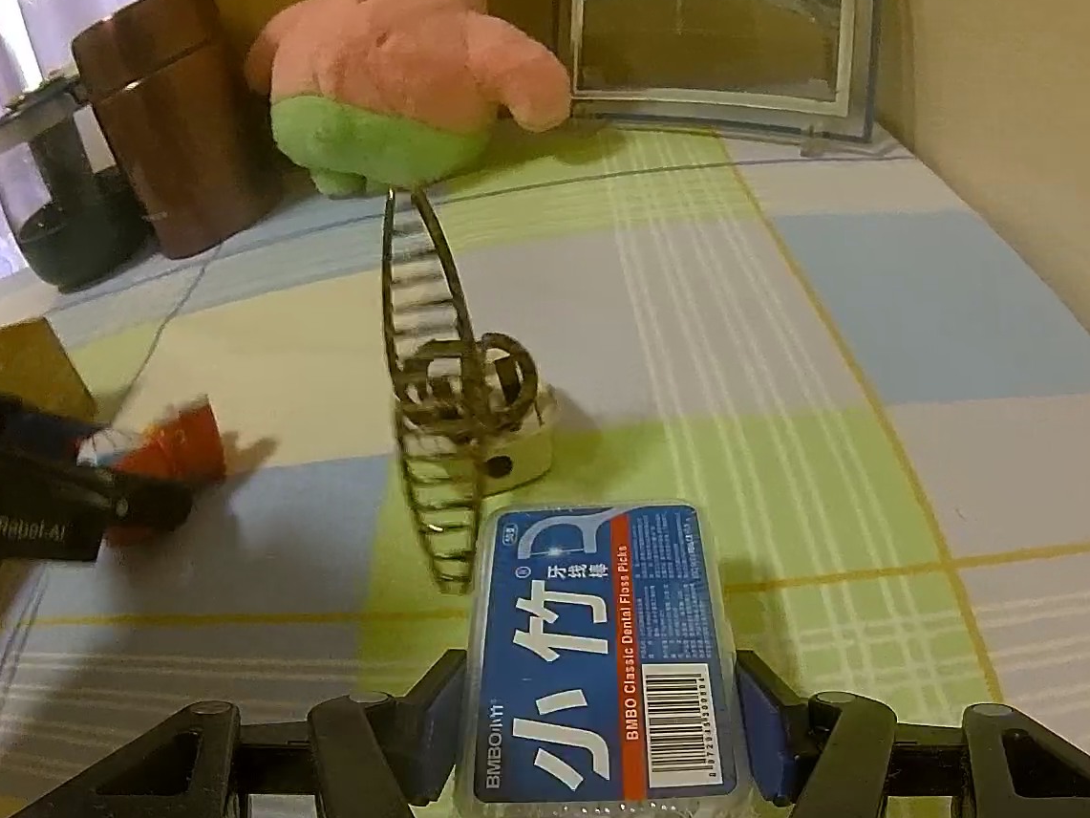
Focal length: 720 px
Side to side, the width of the blue label at (599, 679) is about 4 cm.
